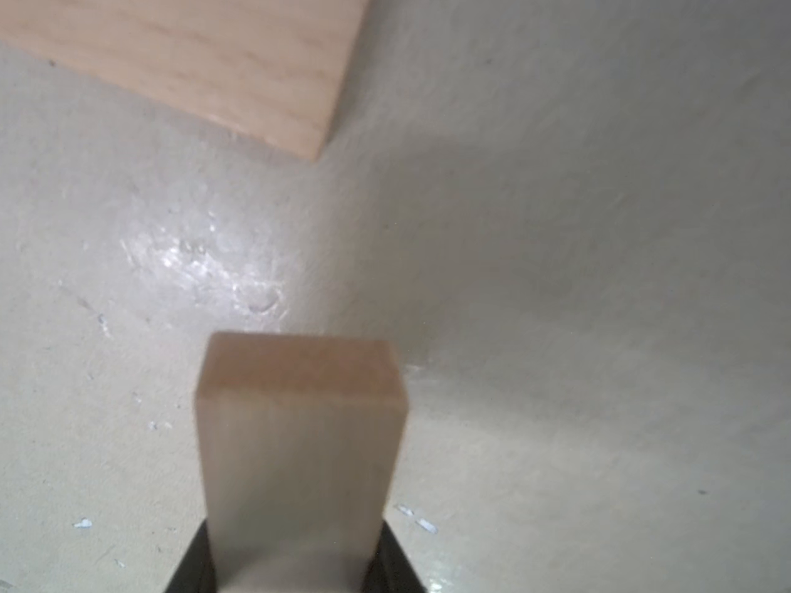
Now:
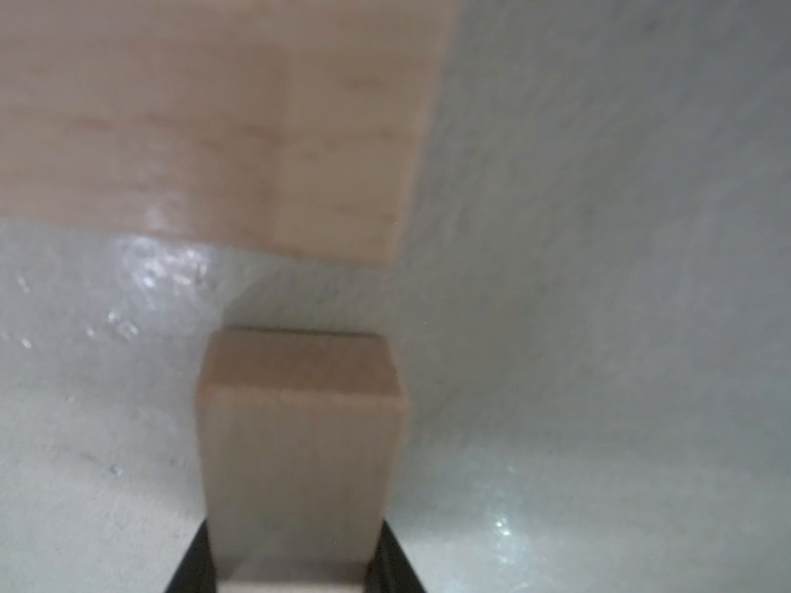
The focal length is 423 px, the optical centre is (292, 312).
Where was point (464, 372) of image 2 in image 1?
[367, 280]
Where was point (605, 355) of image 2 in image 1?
[460, 285]
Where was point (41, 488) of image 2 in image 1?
[39, 327]
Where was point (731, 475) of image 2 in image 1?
[543, 407]
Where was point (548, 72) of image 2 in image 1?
[432, 76]
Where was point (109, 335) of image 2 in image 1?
[130, 197]
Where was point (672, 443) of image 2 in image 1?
[503, 370]
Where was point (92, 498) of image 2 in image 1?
[77, 344]
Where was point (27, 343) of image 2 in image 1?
[65, 194]
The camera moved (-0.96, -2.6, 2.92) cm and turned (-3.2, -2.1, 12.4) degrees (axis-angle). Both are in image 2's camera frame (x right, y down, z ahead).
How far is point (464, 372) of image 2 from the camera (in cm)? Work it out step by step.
In image 1: (367, 280)
Lens distortion: small
With the camera's turn undone = (367, 280) rotated by (3.2, 2.1, -12.4) degrees = (372, 239)
Disparity in y = 239 − 372 = -133 px
Pixels from centre = 239 − 312 = -73 px
Depth = (focal length × move down − pixels from centre × move ahead) / disparity = (423 × (-2.6) − (-73) × 2.92) / (-133) = (-1099.8 − (-213.16)) / (-133) = -886.64 / (-133) = 6.7 cm
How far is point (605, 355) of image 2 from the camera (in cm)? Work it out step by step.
In image 1: (460, 285)
Lens distortion: small
With the camera's turn undone = (460, 285) rotated by (3.2, 2.1, -12.4) degrees = (467, 223)
Disparity in x = 467 − 605 = -138 px
Pixels from centre = 467 − 292 = 175 px
Depth = (focal length × move right − pixels from centre × move ahead) / disparity = (423 × (-0.96) − 175 × 2.92) / (-138) = (-406.08 − 511) / (-138) = -917.08 / (-138) = 6.6 cm
